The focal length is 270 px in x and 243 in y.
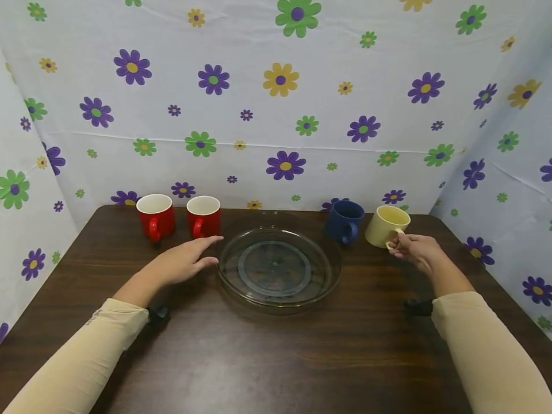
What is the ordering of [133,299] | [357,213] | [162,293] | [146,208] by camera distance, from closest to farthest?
[133,299] < [162,293] < [146,208] < [357,213]

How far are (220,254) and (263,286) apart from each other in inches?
5.08

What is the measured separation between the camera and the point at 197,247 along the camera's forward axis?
1.648ft

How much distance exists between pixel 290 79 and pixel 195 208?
0.367 meters

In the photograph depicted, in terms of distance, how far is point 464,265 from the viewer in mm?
712

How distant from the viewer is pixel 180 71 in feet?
1.683

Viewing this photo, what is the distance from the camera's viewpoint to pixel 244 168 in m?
0.675

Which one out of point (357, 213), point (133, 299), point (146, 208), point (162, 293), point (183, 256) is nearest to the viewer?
point (133, 299)

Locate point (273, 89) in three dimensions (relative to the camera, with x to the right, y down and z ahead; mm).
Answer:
(-6, -266, 544)

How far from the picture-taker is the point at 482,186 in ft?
2.369

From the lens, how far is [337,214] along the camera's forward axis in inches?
26.16

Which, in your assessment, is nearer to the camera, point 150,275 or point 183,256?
point 150,275

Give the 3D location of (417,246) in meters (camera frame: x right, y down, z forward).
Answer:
(0.296, 0.092, 0.583)

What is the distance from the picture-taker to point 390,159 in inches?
27.21

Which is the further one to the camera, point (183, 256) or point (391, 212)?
point (391, 212)

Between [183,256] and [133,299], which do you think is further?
[183,256]

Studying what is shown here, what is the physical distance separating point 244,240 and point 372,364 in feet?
1.170

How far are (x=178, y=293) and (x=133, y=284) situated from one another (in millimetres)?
134

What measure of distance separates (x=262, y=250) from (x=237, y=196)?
0.188 meters

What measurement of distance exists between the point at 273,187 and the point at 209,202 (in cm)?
18.8

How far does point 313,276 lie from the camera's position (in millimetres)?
600

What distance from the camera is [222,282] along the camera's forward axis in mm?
563

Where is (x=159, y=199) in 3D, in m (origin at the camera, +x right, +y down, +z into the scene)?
(-0.275, -0.020, 0.612)
